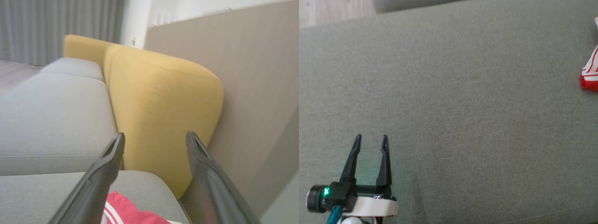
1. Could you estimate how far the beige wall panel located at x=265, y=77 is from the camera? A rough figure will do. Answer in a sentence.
The estimated depth of the beige wall panel located at x=265, y=77 from the camera is 17 inches.
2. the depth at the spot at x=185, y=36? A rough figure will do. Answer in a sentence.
The camera's distance to the spot at x=185, y=36 comes out to 33 inches.
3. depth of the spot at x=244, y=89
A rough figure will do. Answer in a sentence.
Measured from the camera, the spot at x=244, y=89 is 19 inches away.
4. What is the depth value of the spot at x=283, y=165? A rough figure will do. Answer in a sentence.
In camera coordinates, the spot at x=283, y=165 has a depth of 17 inches.
